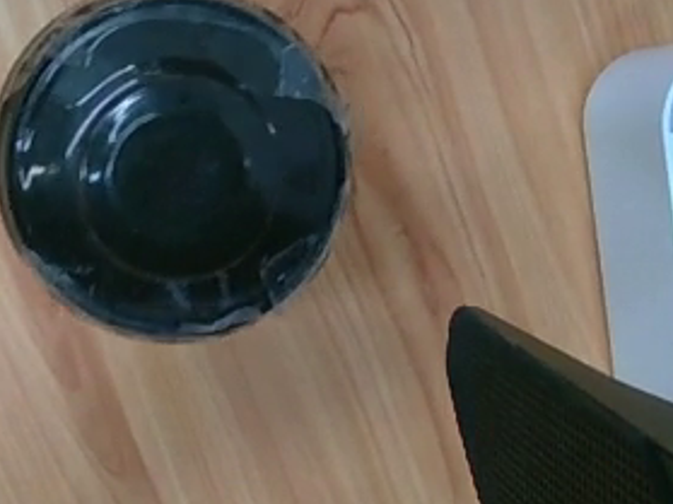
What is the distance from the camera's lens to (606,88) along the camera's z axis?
0.851 ft

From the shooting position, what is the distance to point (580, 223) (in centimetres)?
27.7

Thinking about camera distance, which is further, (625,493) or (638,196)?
(638,196)

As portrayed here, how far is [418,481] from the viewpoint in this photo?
0.915 ft

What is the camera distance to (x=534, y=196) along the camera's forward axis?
0.895ft

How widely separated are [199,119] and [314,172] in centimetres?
2.1

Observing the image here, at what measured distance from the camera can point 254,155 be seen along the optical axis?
5.45 inches

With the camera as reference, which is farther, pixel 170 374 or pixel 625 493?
pixel 170 374

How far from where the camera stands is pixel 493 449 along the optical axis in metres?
0.136

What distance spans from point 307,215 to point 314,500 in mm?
148

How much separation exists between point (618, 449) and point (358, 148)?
0.168 meters

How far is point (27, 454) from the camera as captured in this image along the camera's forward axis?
25.2 centimetres

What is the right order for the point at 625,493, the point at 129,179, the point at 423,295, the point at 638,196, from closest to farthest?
1. the point at 625,493
2. the point at 129,179
3. the point at 638,196
4. the point at 423,295

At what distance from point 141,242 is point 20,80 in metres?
0.032

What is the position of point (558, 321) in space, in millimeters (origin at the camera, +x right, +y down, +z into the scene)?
(62, 19, 280)

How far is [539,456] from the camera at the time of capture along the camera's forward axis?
0.120 m

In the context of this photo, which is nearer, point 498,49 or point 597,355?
point 498,49

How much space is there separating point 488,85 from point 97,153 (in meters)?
0.154

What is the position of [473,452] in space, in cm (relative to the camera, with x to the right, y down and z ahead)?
(2.0, 3.0, 14.6)

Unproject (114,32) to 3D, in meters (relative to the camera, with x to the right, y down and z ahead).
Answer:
(-0.033, -0.033, 0.136)

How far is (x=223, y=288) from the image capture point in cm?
14.4

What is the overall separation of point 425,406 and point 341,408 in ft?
0.080

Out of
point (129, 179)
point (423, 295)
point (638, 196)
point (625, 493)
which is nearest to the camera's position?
point (625, 493)
